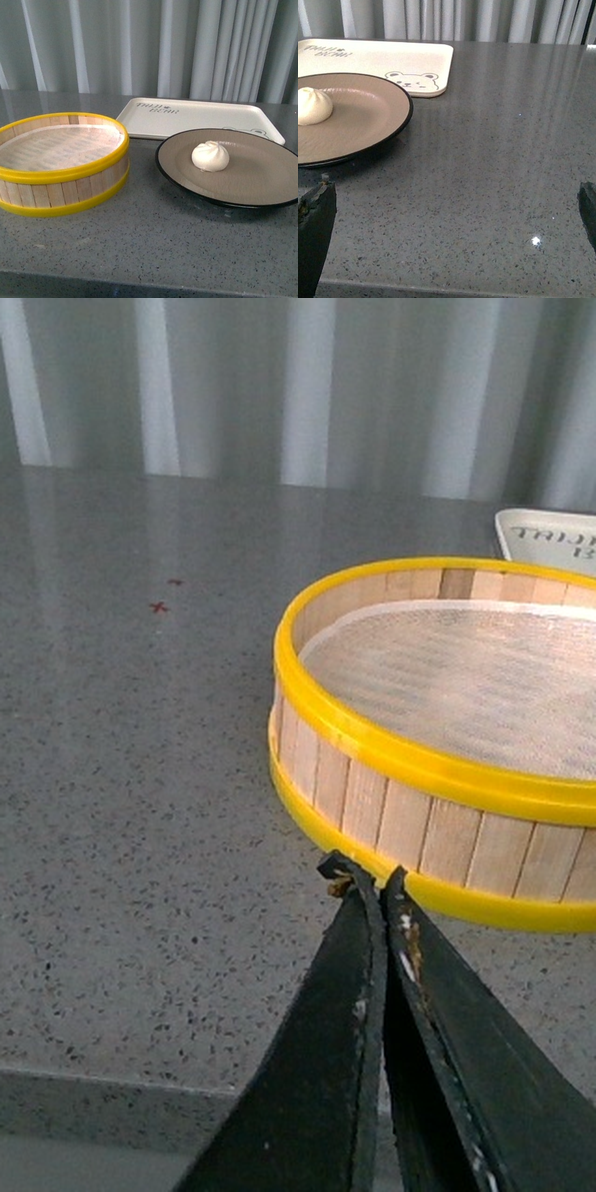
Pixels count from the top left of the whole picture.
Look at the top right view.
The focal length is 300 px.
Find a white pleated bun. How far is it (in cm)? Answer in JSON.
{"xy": [307, 105], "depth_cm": 36.4}
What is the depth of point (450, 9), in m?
0.745
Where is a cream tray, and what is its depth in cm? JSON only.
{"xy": [359, 59], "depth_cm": 65.2}
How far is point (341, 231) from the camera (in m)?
0.263
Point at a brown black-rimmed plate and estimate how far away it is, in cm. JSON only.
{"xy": [359, 127], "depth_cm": 37.4}
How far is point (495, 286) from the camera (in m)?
0.219
